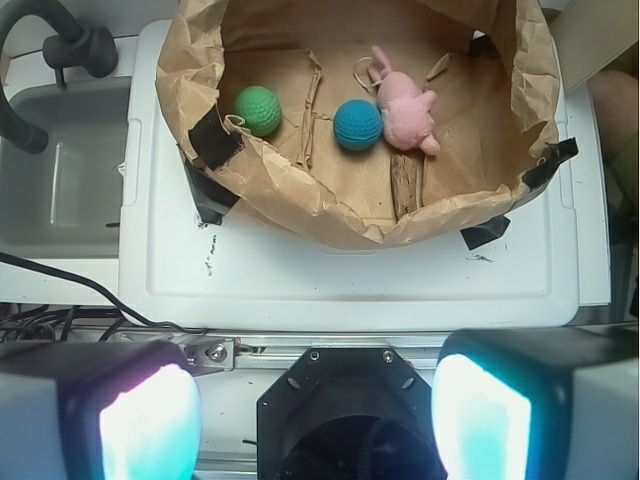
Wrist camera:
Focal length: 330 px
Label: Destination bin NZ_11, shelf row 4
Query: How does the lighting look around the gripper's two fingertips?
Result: The fingertips are overexposed, glowing bright white and cyan with a hint of violet.
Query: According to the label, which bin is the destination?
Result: NZ_11
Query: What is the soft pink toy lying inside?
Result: A brown paper bag
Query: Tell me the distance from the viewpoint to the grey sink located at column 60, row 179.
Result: about 31.1 cm
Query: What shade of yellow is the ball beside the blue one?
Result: It isn't yellow; it's green
